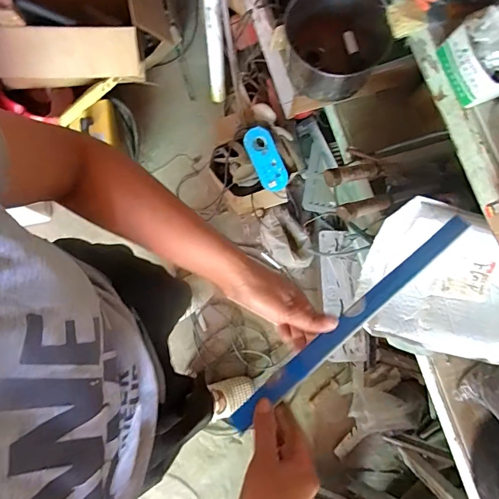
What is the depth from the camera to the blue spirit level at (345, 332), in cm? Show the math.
Edge pixels: (232, 427), (465, 220)
Real size across the view ≈ 35.3 cm
Size in pixels = √((465 - 232)² + (427 - 220)²) = 312 px
Focal length ≈ 400 px
Distance from the camera = focal length × real size / size in pixels = 400 × 35.3 / 312 = 45.3 cm
